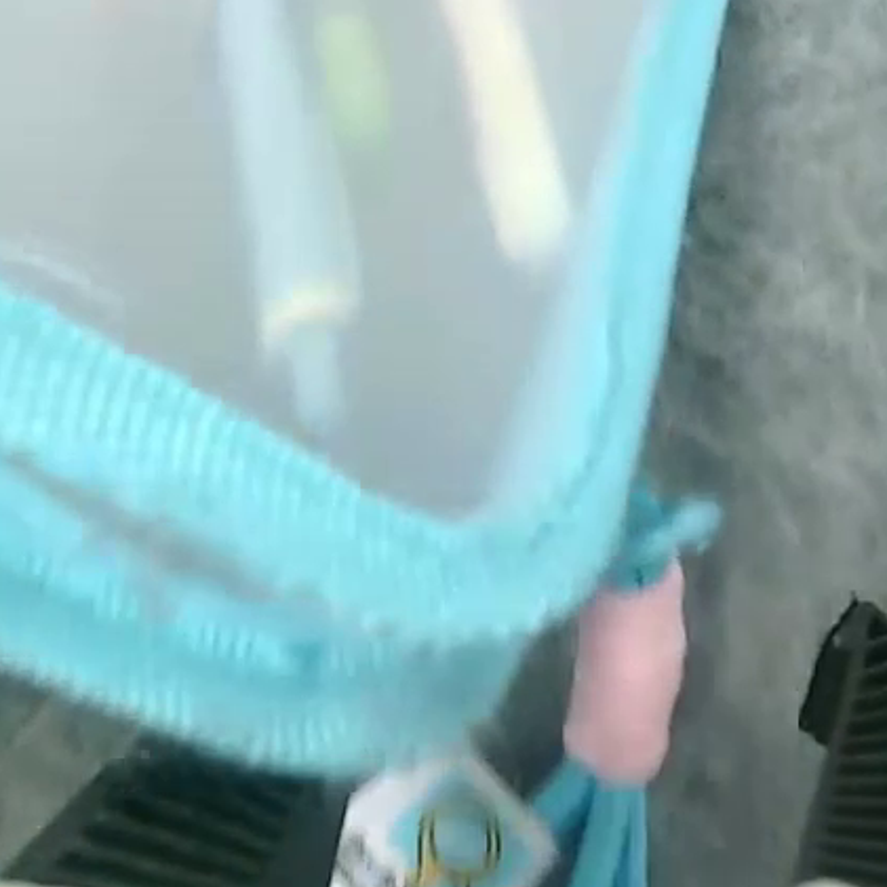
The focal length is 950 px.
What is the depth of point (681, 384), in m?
0.179
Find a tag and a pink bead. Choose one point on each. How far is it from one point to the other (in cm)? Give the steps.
Tag: pixel (445, 854), depth ≈ 15.6 cm
Pink bead: pixel (633, 633), depth ≈ 14.6 cm
Difference in the image plane ≈ 4.8 cm
Depth difference = 15.6 - 14.6 = 1.0 cm
Distance = √(difference in the image plane² + depth difference²) = √(4.8² + 1.0²) = 4.9 cm
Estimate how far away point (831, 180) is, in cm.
18.0
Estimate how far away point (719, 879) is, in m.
0.153
